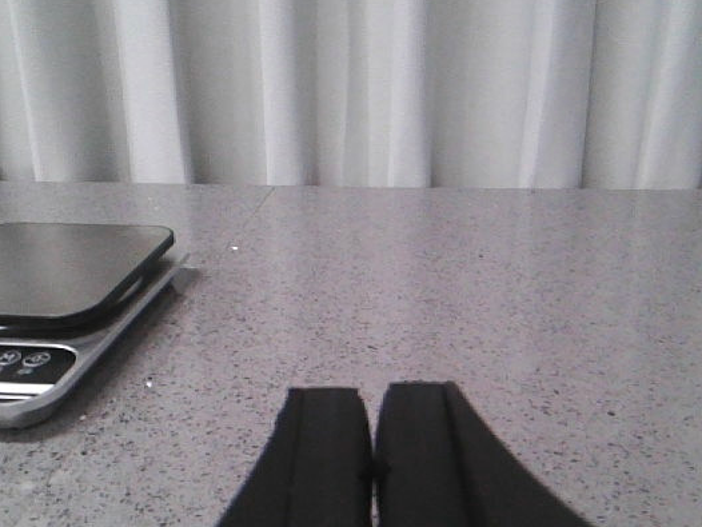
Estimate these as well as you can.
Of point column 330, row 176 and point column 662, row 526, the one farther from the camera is point column 330, row 176.
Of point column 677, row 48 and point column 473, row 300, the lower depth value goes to point column 473, row 300.
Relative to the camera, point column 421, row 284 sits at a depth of 17.9 inches.
